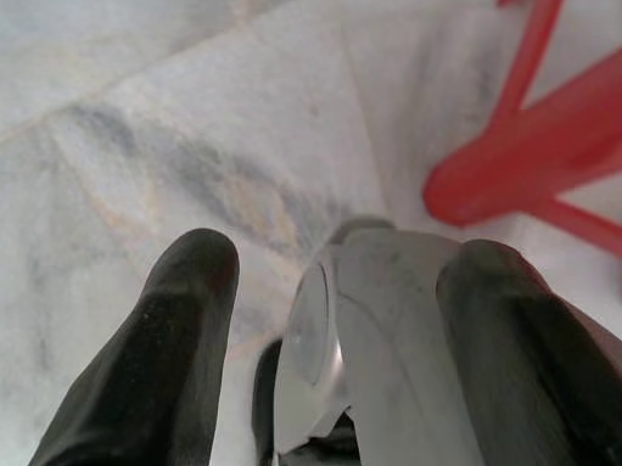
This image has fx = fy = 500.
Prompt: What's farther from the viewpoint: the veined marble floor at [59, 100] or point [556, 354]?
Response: veined marble floor at [59, 100]

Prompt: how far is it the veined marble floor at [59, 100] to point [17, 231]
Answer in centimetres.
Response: 15.1

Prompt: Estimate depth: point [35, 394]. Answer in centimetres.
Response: 50.6

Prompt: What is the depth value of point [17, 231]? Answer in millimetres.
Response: 523

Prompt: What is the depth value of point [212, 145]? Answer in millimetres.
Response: 564

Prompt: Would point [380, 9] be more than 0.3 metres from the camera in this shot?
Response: Yep

